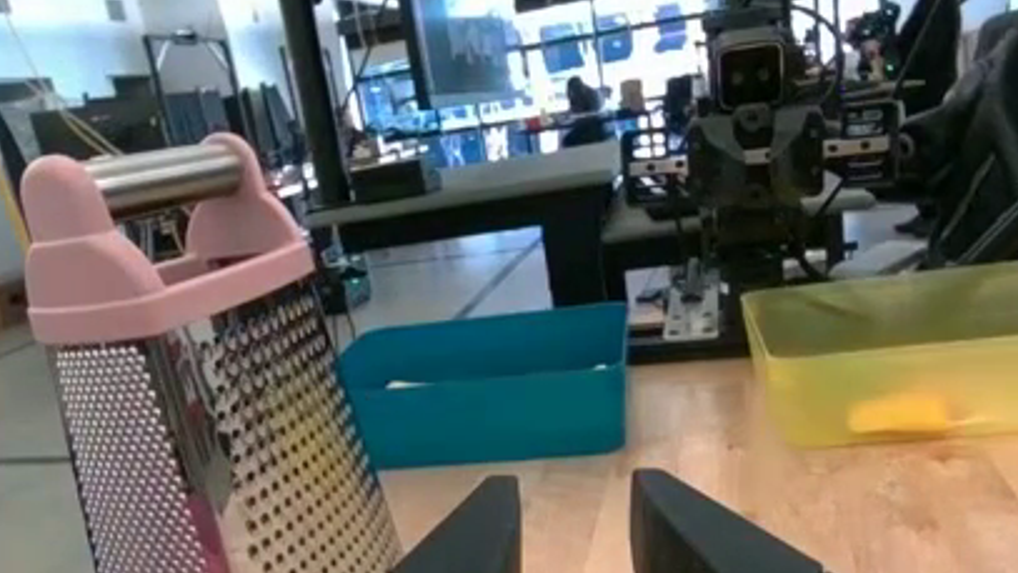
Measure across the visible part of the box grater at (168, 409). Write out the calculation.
Physical span: about 11.9 cm
Edges: (68, 435), (337, 367)
Span in the image = sqrt((337 - 68)^2 + (435 - 367)^2) = 277 px
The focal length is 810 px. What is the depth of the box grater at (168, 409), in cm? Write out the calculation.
Depth = focal length * physical span / span in the image = 810 * 11.9 / 277 = 34.8 cm
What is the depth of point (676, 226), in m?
1.009
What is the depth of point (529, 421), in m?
0.606
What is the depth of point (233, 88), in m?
4.816
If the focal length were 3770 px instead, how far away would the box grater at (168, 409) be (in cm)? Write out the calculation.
Depth = focal length * physical span / span in the image = 3770 * 11.9 / 277 = 162.0 cm
